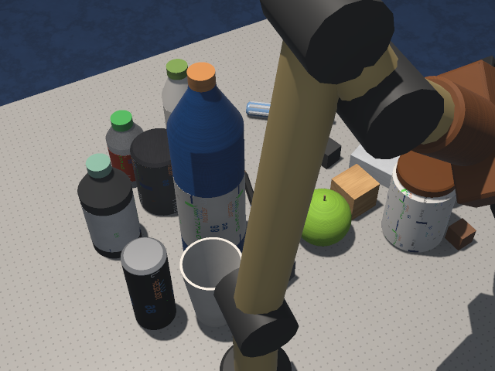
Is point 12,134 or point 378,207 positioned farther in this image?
point 12,134

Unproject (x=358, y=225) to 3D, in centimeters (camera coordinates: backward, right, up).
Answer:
(-99.4, 15.7, -5.6)

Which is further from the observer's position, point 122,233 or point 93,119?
point 93,119

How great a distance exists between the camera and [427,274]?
93.9cm

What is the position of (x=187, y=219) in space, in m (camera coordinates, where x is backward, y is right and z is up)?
(-0.875, -0.075, -0.042)

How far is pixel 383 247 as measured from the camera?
3.176 ft

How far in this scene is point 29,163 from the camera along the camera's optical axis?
3.535ft

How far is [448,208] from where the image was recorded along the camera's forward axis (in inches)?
35.36

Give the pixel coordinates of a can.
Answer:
[149,282]

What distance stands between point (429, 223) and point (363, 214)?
0.121 metres

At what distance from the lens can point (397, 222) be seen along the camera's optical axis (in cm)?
92.8

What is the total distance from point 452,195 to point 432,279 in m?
0.125

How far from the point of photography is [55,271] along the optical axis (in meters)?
0.948

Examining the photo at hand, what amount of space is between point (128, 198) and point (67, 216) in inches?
6.22

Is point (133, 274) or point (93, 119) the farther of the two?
point (93, 119)

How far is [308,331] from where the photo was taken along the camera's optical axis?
885mm

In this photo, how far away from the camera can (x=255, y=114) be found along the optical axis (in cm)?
112.8

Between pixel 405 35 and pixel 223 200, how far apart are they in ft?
5.293
